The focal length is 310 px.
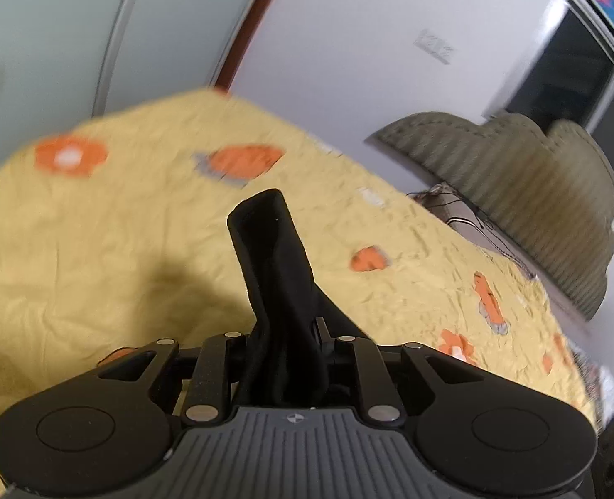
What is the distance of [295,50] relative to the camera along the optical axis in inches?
50.17

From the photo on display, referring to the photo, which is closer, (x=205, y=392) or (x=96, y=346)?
(x=205, y=392)

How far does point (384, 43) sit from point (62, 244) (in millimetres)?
1475

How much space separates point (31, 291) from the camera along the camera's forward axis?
0.176 metres

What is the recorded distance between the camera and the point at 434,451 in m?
0.048

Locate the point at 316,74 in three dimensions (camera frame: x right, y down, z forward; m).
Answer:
(0.054, -0.833, 1.324)

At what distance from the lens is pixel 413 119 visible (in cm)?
132.1

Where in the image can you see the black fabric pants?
(273, 254)

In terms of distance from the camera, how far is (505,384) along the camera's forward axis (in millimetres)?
65

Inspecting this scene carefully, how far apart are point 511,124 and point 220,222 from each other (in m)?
1.508

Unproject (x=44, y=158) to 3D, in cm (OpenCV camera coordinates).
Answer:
(-31.2, -11.1, 26.1)

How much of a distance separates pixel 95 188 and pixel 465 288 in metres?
0.679

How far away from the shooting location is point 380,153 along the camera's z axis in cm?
147.4

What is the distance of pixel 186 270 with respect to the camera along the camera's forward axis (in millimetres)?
291

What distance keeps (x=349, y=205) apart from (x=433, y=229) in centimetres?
29.5

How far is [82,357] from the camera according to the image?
176 millimetres

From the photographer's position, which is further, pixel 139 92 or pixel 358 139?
pixel 358 139

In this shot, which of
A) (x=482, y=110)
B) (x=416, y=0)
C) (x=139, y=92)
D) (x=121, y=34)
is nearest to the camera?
(x=121, y=34)
